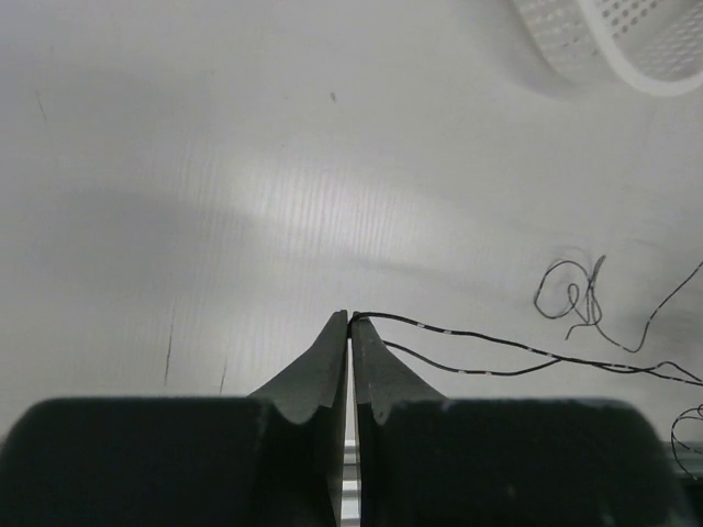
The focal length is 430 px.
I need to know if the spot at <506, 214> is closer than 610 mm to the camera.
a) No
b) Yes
b)
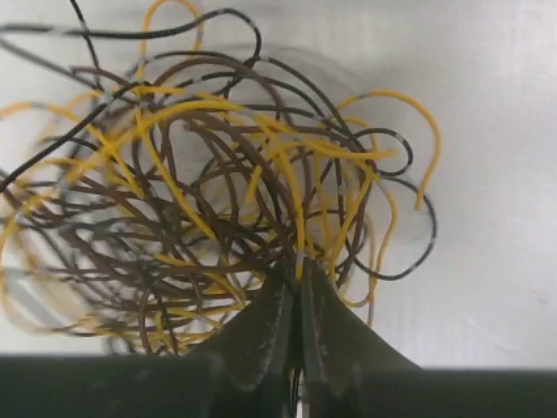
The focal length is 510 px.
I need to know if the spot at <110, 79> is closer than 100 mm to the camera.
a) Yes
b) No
b)
